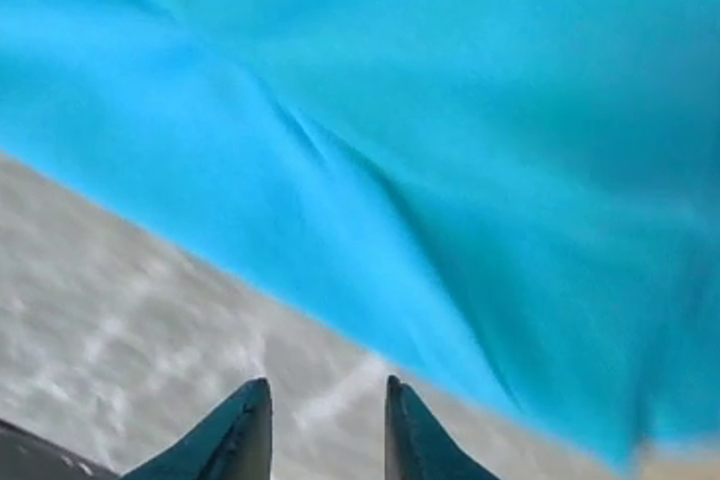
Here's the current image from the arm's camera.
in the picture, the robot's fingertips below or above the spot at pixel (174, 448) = above
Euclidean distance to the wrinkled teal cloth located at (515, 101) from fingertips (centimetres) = 8
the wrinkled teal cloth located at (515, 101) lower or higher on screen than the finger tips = higher
